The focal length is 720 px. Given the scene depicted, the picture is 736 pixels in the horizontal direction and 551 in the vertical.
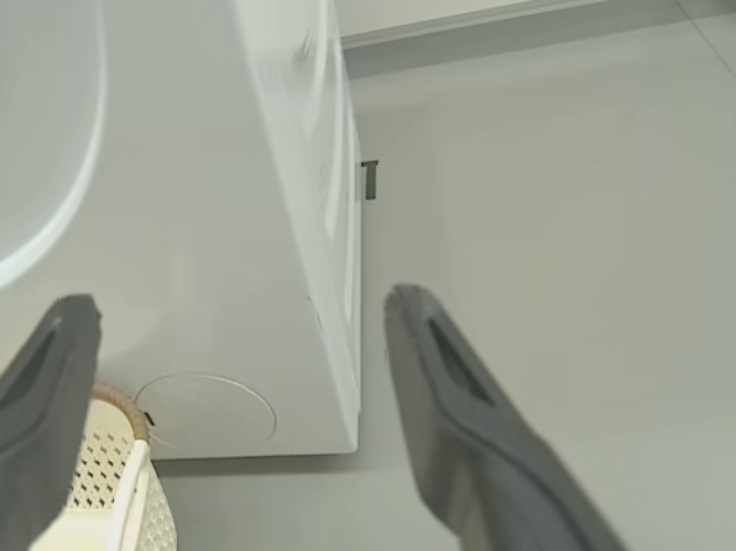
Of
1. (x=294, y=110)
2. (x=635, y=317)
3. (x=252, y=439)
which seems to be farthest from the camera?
(x=635, y=317)

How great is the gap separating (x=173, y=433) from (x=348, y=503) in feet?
0.514

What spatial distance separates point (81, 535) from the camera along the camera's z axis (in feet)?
1.944

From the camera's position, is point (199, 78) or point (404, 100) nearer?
point (199, 78)

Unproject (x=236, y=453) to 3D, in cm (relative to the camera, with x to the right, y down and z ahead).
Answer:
(-11.3, 15.2, 60.7)

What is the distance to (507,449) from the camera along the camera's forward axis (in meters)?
0.087

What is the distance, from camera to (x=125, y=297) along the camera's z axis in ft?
1.558

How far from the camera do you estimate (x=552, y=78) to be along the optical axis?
3.550 ft

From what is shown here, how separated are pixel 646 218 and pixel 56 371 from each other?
2.662 ft

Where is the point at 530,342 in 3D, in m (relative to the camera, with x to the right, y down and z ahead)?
(0.149, 0.063, 0.714)

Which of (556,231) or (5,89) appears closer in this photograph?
(5,89)

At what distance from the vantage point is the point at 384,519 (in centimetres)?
59.0

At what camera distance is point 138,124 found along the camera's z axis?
15.10 inches

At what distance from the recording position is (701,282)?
74.6 centimetres

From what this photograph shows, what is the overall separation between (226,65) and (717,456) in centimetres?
48.5

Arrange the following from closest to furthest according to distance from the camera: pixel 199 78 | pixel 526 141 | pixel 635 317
pixel 199 78 < pixel 635 317 < pixel 526 141

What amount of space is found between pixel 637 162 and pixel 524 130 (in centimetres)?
15.1

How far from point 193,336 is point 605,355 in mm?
384

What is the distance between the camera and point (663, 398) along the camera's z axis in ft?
2.135

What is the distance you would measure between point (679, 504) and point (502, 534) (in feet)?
1.844

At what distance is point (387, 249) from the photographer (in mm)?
840

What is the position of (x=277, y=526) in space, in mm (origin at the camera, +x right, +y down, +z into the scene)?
(-76, 207, 592)

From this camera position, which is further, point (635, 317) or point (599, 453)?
point (635, 317)
